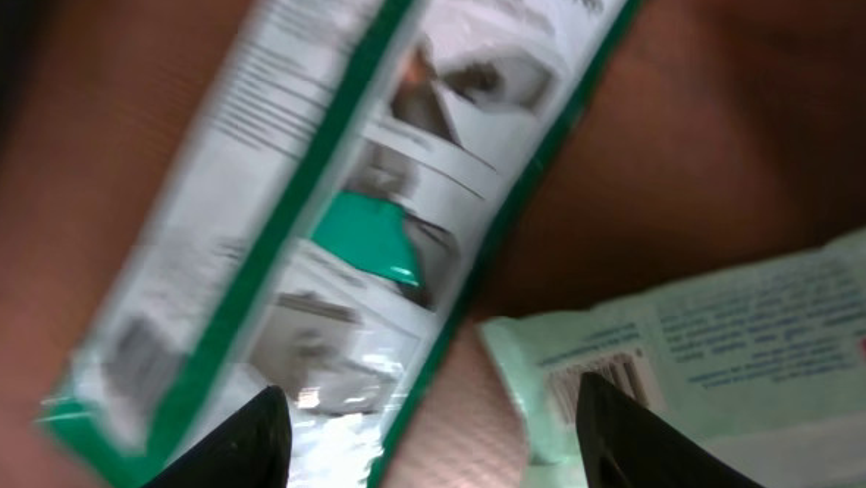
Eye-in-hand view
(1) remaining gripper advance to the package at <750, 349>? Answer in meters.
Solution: 0.018m
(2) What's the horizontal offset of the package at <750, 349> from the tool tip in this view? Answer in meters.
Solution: 0.076m right
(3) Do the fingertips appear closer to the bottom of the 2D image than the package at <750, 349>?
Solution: yes
